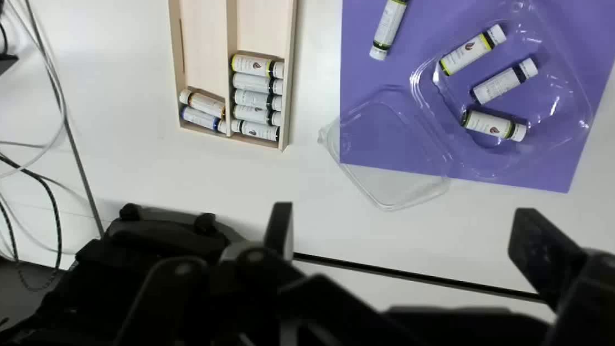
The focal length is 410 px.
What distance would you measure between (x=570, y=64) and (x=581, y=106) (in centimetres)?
5.7

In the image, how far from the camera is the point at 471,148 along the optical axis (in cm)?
56.4

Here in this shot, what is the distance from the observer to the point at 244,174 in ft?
2.293

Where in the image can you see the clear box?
(558,104)

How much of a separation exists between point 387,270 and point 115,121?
21.41 inches

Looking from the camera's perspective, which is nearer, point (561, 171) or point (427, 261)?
point (561, 171)

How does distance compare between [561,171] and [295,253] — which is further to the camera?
[295,253]

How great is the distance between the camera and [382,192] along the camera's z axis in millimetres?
640

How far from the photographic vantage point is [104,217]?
2.802 feet

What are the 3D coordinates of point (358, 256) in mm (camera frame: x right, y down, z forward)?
(92, 148, 717)

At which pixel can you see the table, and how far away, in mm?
[138, 164], 755 mm

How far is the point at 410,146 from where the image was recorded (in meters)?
0.589

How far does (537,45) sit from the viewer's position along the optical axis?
0.480 metres

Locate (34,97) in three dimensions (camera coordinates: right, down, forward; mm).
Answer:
(-483, -134, 746)

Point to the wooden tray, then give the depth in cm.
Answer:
[256,14], 56.1 cm

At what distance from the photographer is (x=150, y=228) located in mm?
759

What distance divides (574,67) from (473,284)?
0.380 metres

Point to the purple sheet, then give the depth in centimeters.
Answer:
[361, 90], 56.9 centimeters

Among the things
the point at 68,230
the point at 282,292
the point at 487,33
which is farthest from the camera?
the point at 68,230

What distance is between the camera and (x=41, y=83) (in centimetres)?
72.6

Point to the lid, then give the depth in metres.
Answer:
(392, 150), 0.600 metres

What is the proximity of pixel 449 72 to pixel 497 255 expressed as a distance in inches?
12.41
